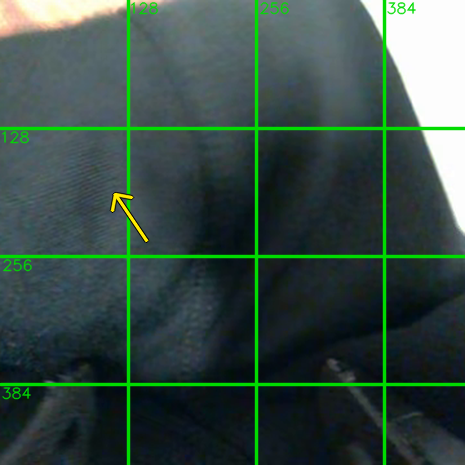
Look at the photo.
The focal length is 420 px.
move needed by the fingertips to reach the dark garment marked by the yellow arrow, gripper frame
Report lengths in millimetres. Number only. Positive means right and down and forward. -18, -41, 11
